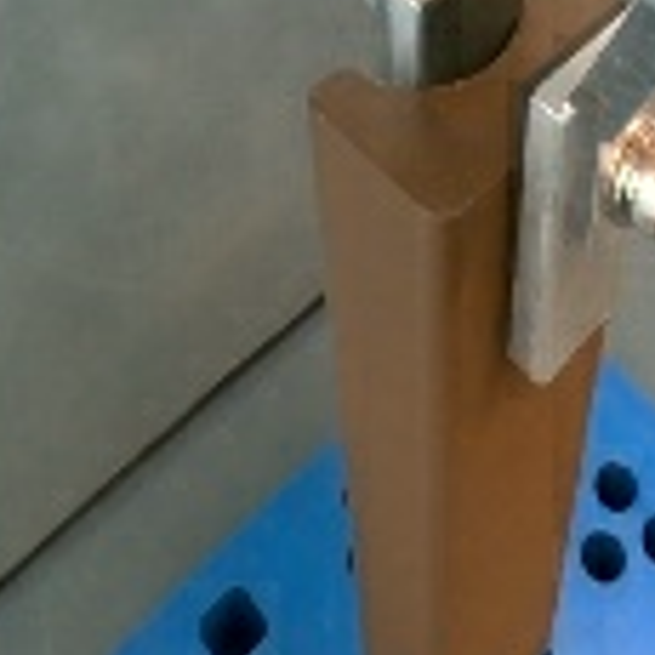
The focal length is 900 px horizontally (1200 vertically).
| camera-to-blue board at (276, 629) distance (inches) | 13.7 |
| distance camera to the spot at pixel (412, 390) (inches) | 5.8 |
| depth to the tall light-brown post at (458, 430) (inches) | 5.9 |
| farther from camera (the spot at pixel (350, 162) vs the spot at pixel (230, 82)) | spot at pixel (230, 82) |
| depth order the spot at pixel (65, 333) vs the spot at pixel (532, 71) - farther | spot at pixel (65, 333) |
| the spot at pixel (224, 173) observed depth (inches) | 17.9 |
